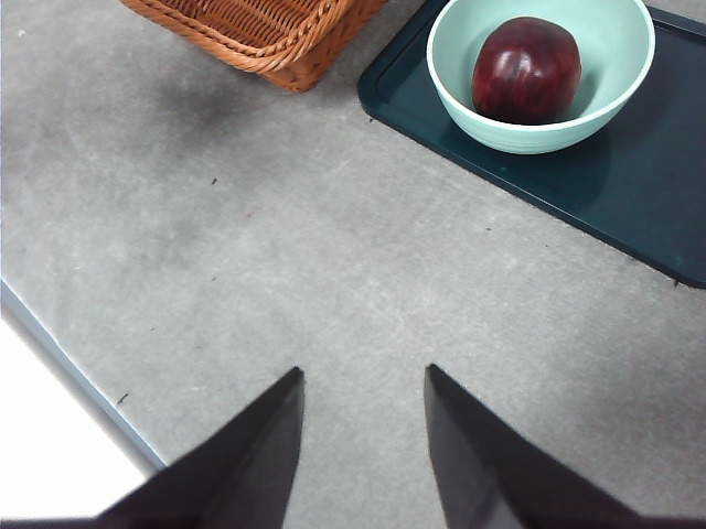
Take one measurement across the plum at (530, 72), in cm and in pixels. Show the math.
Real span ≈ 5.9 cm
Edge pixels: (477, 59), (578, 84)
Span in pixels = √((578 - 477)² + (84 - 59)²) = 104 px
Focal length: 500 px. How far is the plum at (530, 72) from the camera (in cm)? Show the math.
Distance from the camera = focal length · real span / span in pixels = 500 · 5.9 / 104 = 28.4 cm
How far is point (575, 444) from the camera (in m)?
0.250
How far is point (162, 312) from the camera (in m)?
0.329
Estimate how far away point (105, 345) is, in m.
0.329
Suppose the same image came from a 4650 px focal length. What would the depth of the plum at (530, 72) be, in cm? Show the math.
Distance from the camera = focal length · real span / span in pixels = 4650 · 5.9 / 104 = 263.8 cm
